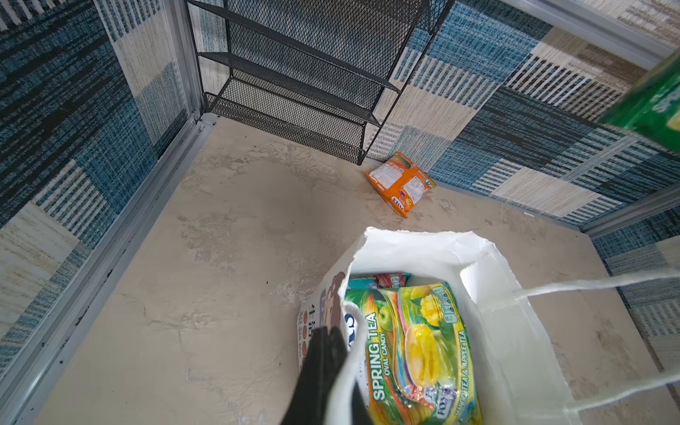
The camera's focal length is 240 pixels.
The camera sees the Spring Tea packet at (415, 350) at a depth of 24.2 centimeters.
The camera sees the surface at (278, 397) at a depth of 33.5 centimeters.
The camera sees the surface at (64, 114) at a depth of 30.6 centimeters.
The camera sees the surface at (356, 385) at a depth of 7.2 centimeters.
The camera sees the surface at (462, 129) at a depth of 57.2 centimeters.
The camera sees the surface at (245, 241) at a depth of 43.7 centimeters.
